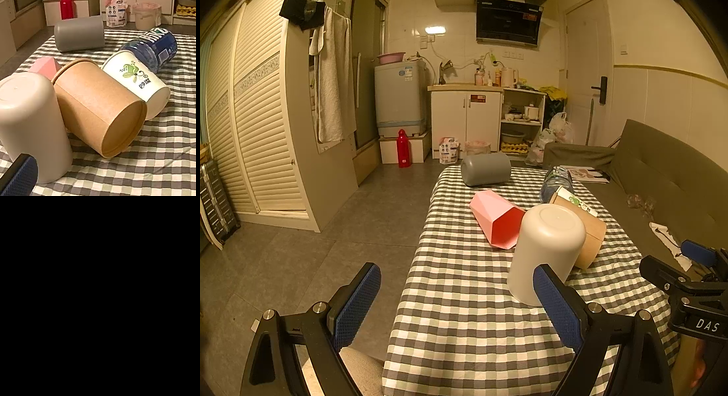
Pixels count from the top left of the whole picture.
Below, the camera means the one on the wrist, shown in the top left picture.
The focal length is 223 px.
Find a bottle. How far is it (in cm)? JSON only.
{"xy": [153, 48], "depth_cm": 33.4}
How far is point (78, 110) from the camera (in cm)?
21.0
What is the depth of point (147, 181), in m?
0.21
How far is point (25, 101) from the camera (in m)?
0.16
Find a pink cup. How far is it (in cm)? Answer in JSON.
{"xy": [44, 66], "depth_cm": 28.9}
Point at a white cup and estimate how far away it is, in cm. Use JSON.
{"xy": [30, 124], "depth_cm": 16.7}
